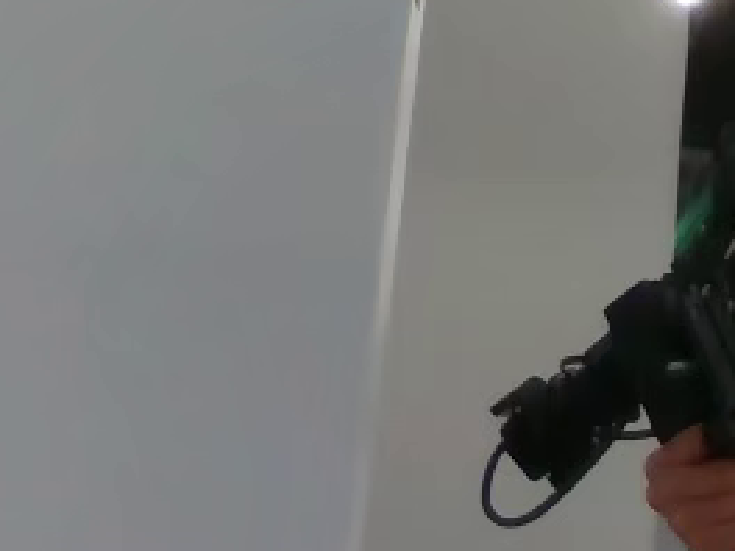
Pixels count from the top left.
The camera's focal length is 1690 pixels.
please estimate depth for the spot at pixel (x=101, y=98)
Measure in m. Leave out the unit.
0.898
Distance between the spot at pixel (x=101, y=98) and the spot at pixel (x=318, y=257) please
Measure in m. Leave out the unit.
0.145
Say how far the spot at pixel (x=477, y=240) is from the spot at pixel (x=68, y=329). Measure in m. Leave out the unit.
1.119
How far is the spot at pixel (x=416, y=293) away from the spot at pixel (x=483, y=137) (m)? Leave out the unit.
0.212
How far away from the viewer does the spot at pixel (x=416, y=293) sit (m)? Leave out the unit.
1.918
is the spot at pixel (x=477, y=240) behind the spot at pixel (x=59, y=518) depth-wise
Yes.
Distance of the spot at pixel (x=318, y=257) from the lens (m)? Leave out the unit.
0.877
